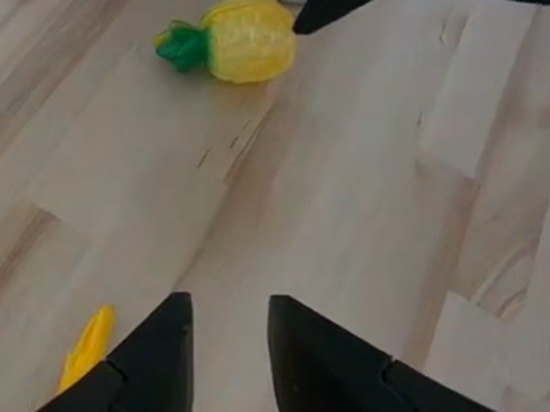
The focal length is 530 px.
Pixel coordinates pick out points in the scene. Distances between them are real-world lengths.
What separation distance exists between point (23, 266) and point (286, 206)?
0.149 metres

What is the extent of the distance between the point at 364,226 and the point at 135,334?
0.253 metres

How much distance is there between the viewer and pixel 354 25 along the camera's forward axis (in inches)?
15.14

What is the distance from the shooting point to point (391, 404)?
65 mm

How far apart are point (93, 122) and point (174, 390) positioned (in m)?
0.247

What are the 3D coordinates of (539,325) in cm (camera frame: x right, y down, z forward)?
(15.4, 7.1, 33.8)

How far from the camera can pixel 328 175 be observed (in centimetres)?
32.8

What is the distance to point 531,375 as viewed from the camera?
1.057 ft

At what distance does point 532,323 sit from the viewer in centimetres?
33.7

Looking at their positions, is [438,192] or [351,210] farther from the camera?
[438,192]

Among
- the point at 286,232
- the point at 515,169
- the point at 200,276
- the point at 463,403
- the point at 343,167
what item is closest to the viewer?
the point at 463,403

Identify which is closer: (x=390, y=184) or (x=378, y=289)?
(x=378, y=289)

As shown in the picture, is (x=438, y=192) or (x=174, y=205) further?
(x=438, y=192)

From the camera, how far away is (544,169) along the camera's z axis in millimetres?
389

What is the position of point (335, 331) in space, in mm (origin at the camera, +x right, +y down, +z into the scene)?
(10, 21, 89)

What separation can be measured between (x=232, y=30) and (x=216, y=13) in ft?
0.052

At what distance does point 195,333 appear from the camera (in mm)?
262

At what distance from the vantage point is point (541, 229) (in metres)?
0.367

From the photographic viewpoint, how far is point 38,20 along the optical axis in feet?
0.987

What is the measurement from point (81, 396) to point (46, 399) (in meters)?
0.196

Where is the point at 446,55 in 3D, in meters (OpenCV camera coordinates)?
(0.119, -0.106, 0.402)

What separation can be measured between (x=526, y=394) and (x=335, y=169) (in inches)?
6.54

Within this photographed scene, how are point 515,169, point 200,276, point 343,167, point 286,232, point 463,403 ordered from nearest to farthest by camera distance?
1. point 463,403
2. point 200,276
3. point 286,232
4. point 343,167
5. point 515,169
